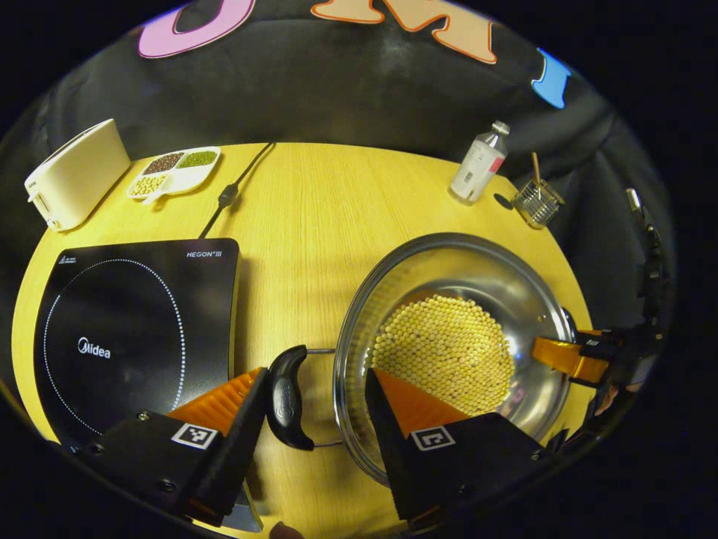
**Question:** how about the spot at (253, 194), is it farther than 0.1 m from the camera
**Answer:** Yep

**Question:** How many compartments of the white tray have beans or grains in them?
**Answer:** Three compartments

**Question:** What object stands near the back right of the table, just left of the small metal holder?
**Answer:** Bottle

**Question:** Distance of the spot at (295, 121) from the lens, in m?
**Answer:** 0.364

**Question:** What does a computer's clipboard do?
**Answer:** It temporarily holds text or files you have copied or cut so you can paste them elsewhere.

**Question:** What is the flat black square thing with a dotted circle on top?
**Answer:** An induction cooktop

